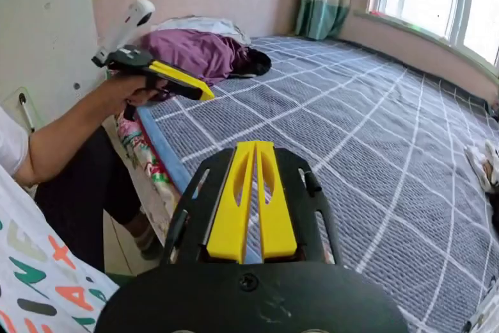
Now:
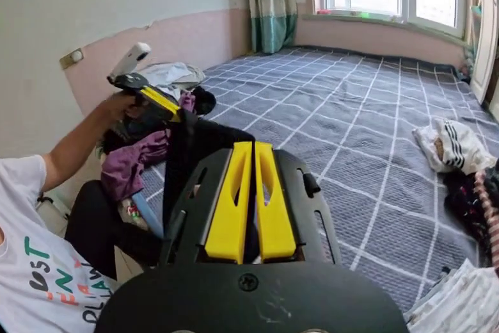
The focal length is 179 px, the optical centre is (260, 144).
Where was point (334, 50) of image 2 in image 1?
[378, 53]
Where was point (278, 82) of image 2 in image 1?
[333, 66]
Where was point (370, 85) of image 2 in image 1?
[420, 95]
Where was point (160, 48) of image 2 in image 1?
[205, 1]
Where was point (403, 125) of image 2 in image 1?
[456, 140]
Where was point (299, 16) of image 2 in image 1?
[351, 10]
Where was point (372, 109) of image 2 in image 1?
[428, 117]
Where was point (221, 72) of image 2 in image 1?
[265, 43]
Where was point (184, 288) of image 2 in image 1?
on the gripper
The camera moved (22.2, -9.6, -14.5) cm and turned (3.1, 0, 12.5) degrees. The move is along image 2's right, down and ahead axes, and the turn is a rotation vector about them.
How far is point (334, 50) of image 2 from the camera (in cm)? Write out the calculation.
Same point in image 1: (378, 53)
Lens distortion: too large to triangulate
Depth ~ 177.6 cm
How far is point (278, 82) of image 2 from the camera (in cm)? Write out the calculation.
Same point in image 1: (333, 66)
Lens distortion: too large to triangulate
Depth ~ 119.8 cm
